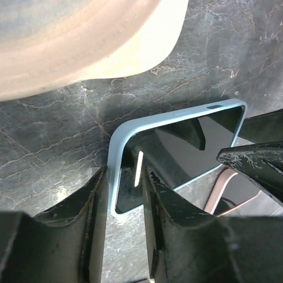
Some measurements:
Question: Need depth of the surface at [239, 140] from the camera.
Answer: around 27.5 cm

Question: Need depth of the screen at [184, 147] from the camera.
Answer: around 18.7 cm

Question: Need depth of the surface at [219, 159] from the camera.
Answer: around 21.2 cm

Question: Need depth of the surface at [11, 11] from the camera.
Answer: around 8.7 cm

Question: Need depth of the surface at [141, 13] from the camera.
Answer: around 10.5 cm

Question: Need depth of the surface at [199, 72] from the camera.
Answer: around 18.0 cm

